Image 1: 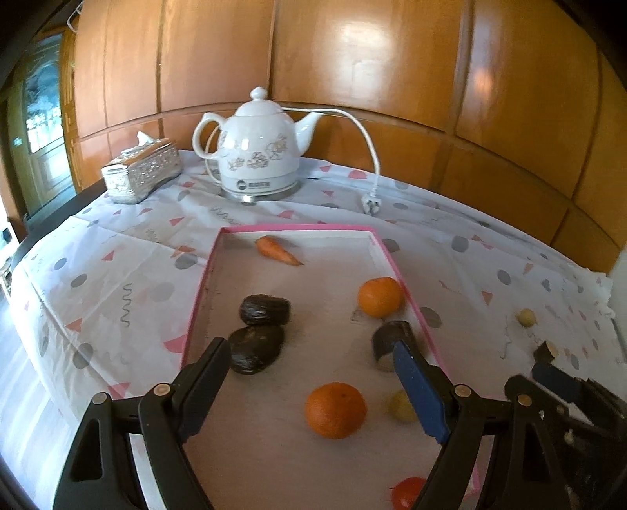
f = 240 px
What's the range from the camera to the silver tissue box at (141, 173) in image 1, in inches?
About 15 inches.
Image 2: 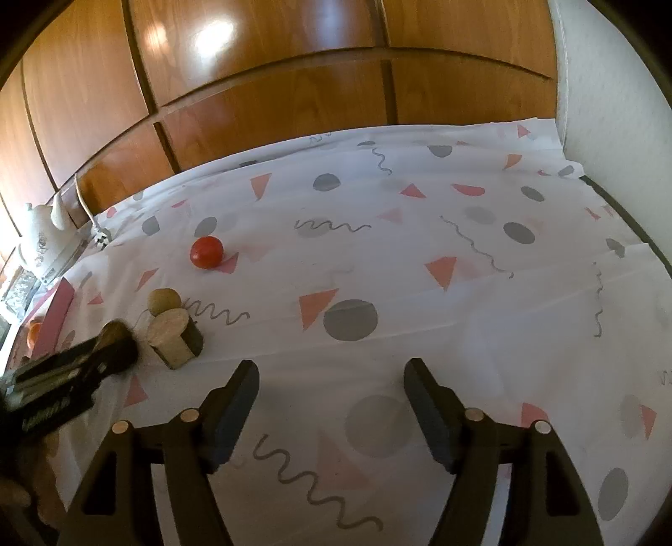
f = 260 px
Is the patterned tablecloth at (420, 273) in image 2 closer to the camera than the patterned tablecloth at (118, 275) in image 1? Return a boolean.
True
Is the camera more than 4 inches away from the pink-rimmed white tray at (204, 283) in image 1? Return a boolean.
True
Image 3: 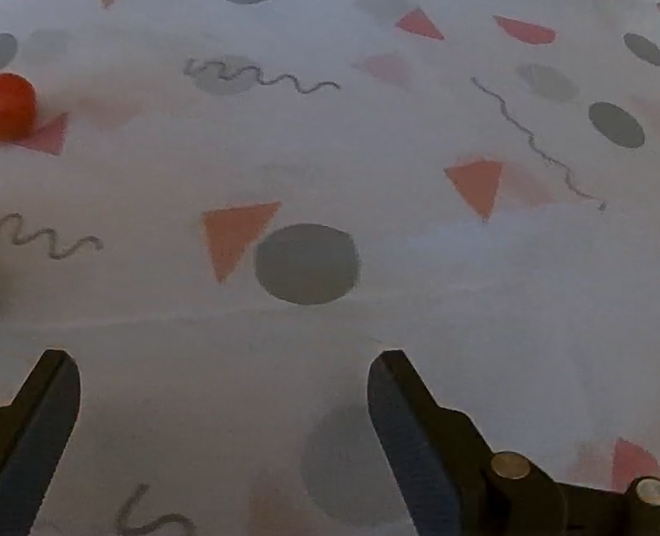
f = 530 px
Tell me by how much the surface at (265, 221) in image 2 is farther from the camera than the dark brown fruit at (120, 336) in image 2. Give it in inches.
About 4 inches.
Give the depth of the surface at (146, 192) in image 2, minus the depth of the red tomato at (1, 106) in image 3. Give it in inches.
7 inches.
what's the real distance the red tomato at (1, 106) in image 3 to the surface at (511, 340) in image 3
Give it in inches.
About 8 inches.
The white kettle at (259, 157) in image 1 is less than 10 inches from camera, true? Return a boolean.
False
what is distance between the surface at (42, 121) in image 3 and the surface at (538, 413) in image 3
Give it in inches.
About 8 inches.
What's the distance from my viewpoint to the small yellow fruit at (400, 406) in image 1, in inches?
About 6 inches.
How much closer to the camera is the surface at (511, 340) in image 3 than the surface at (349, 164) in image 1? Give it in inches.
13 inches.
